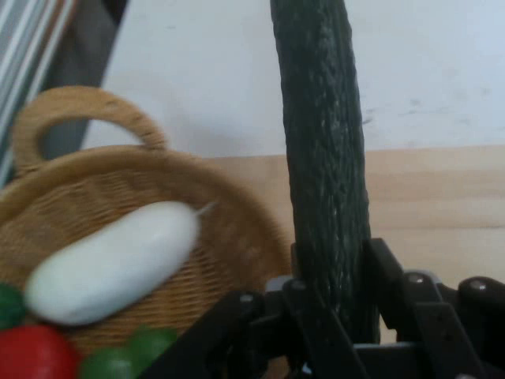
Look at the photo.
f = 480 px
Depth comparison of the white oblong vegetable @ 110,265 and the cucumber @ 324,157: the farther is the white oblong vegetable.
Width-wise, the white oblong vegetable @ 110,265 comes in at 6cm.
